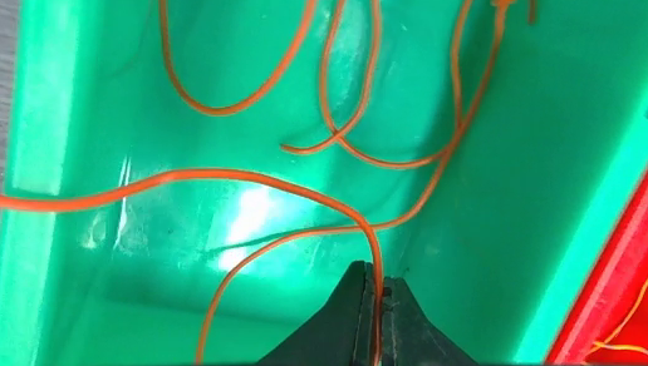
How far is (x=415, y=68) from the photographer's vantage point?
0.17 meters

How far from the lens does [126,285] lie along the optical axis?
18.8cm

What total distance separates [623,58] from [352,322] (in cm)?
8.0

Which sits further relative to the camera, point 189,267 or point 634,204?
point 189,267

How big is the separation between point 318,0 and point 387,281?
0.09 metres

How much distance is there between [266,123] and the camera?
175mm

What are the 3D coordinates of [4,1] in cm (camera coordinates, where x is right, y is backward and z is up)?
(-8.3, -15.5, 4.7)

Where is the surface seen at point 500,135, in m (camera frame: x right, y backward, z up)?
(0.052, -0.155, 0.014)

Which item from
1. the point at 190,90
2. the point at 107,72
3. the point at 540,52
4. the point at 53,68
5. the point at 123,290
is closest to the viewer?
the point at 53,68

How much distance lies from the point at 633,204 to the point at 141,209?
143mm

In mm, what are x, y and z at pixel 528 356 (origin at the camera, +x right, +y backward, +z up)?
(51, -129, -44)

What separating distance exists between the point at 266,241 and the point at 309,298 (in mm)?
29

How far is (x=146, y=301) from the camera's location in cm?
19.1

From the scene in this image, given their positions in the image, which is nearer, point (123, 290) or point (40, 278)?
point (40, 278)

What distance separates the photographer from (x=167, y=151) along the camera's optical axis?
17.4 cm

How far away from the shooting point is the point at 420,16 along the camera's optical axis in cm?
16.9

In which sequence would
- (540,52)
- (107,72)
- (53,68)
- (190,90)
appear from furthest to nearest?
(190,90) > (540,52) > (107,72) > (53,68)

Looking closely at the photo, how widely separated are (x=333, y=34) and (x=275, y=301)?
9.6cm

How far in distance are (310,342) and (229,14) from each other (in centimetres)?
10.6

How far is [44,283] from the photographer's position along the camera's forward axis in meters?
0.10

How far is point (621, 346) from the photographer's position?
226mm

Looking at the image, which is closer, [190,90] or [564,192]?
[564,192]

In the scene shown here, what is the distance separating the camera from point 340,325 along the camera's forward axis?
99 mm
